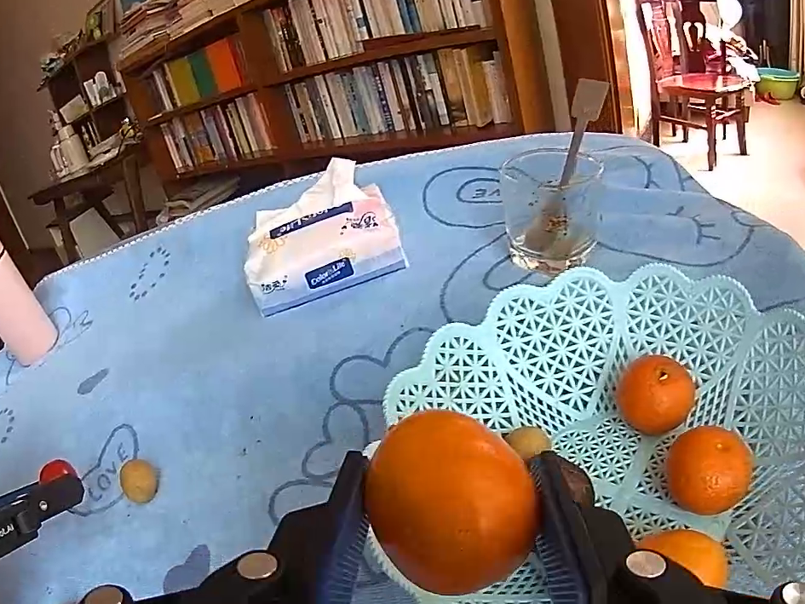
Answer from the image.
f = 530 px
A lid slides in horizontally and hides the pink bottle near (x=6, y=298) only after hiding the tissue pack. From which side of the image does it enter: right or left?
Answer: right
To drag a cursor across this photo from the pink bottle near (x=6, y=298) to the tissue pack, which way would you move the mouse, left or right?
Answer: right
